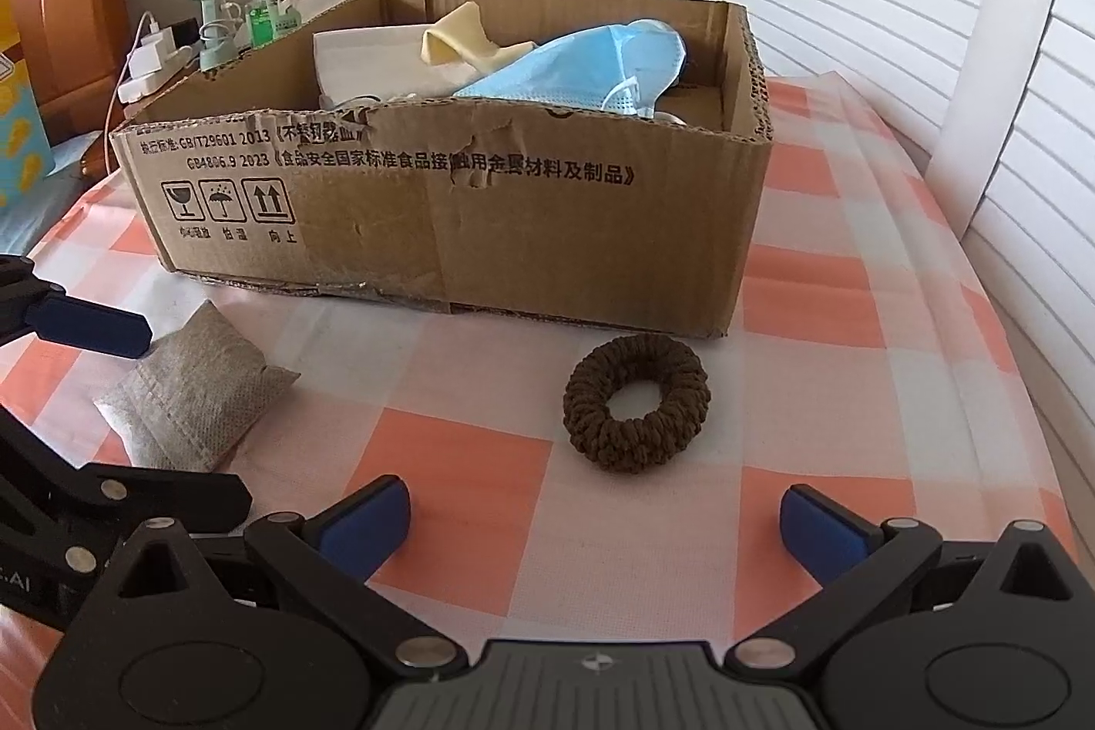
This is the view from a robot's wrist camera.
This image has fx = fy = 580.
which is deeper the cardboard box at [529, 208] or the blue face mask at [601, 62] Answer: the blue face mask
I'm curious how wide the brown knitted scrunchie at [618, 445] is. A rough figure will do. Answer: 2in
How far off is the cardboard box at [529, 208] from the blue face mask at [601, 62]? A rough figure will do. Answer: 6in
